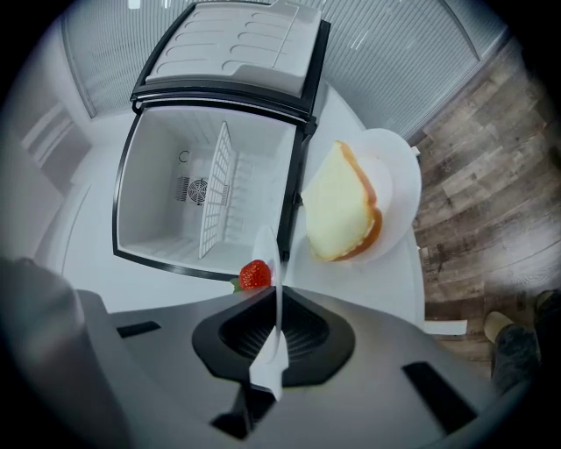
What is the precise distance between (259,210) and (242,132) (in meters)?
0.270

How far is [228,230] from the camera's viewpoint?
0.475 meters

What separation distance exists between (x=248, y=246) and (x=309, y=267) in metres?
0.295

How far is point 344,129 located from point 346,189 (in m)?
0.143

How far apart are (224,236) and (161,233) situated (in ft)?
0.798

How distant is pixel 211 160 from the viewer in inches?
17.09

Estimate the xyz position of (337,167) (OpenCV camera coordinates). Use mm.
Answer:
(64, -62, 136)

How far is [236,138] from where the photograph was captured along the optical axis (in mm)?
359

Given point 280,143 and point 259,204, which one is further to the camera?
point 259,204

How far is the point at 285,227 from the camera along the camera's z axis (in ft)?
1.004

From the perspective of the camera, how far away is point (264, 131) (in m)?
0.319

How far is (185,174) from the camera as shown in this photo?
41.7cm

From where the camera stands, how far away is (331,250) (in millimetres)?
130

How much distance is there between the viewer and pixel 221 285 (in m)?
0.543

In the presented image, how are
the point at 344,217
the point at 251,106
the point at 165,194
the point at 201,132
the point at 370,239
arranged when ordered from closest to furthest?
the point at 370,239
the point at 344,217
the point at 251,106
the point at 201,132
the point at 165,194

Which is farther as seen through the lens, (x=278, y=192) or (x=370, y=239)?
(x=278, y=192)

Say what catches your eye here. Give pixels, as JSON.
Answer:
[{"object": "cake plate", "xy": [401, 195]}]

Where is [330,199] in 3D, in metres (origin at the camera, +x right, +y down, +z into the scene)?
(0.058, -0.026, 0.143)
